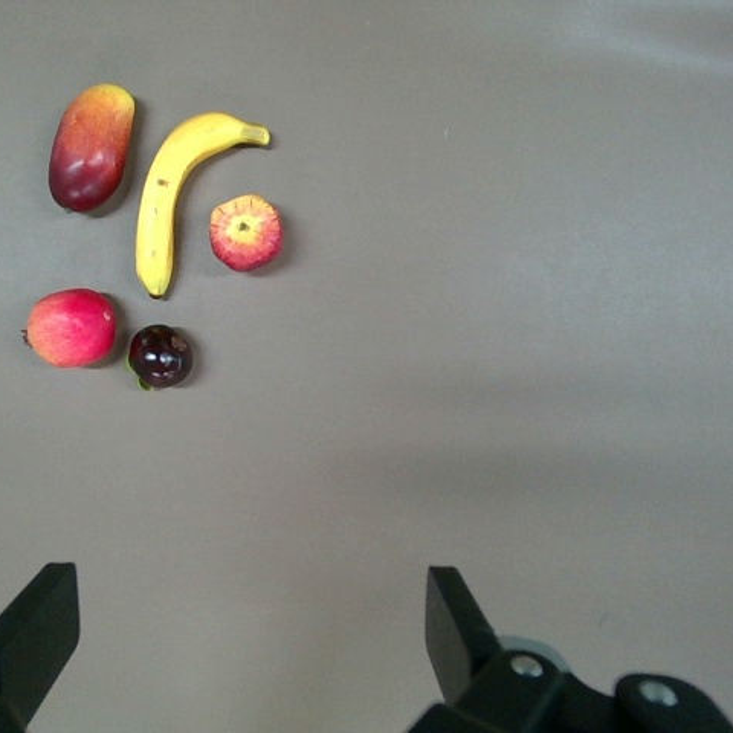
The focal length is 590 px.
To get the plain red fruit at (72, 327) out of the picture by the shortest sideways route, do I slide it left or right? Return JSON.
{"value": "left"}

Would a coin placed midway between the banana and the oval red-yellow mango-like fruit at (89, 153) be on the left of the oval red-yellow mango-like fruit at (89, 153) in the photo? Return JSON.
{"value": "no"}

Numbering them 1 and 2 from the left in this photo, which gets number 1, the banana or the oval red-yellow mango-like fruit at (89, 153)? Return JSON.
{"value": "the oval red-yellow mango-like fruit"}

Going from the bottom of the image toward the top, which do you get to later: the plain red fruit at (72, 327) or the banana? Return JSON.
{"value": "the banana"}

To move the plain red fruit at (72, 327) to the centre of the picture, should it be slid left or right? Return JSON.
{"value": "right"}

